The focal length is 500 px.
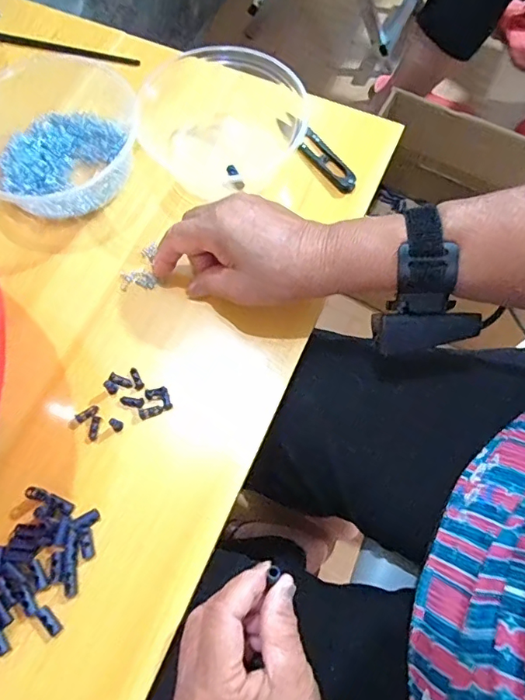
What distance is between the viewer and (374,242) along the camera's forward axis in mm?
321

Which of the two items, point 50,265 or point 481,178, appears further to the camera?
point 481,178

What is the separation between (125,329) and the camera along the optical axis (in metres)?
0.389

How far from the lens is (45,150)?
42.7cm

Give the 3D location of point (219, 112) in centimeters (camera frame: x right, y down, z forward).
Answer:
(-3.9, -21.4, 44.5)

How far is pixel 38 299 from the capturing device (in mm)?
400

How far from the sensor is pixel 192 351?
382mm

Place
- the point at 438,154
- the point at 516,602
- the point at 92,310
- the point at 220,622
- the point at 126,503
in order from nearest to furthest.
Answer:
the point at 516,602 → the point at 220,622 → the point at 126,503 → the point at 92,310 → the point at 438,154

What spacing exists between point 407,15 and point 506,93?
30.8cm

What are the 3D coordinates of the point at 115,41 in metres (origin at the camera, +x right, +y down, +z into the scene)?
(-0.146, -0.307, 0.485)

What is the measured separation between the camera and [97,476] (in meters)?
0.353

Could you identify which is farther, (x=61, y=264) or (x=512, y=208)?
(x=61, y=264)

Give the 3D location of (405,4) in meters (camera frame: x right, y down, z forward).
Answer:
(0.338, -0.817, 1.150)

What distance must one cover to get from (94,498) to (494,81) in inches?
47.66

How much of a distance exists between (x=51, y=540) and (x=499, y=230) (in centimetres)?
34.2

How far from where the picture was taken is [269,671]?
285 mm

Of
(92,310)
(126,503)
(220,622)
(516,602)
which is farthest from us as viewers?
(92,310)

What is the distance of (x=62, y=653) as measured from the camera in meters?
0.315

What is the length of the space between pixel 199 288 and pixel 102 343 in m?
0.086

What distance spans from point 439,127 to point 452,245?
24.48 inches

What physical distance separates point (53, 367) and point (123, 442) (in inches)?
3.24

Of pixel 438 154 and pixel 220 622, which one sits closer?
pixel 220 622

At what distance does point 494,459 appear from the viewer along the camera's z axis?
0.317 metres
